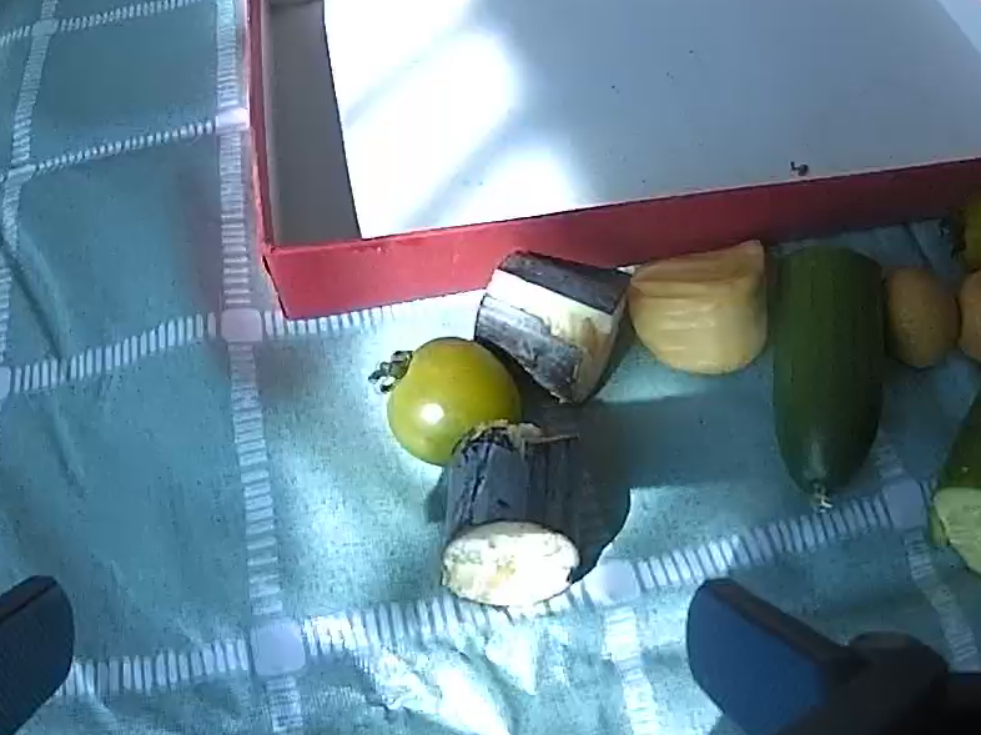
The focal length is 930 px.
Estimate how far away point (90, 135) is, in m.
0.360
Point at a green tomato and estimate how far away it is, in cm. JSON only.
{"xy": [448, 386], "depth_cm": 24.2}
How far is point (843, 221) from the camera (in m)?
0.278
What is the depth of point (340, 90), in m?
0.352
